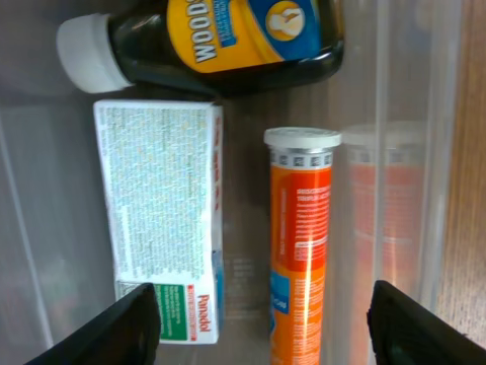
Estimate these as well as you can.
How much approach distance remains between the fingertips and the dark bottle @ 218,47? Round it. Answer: 7 centimeters.
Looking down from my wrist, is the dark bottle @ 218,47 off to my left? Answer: Yep
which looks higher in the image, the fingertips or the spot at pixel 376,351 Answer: The fingertips.
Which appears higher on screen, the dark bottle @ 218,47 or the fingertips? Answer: The dark bottle @ 218,47.
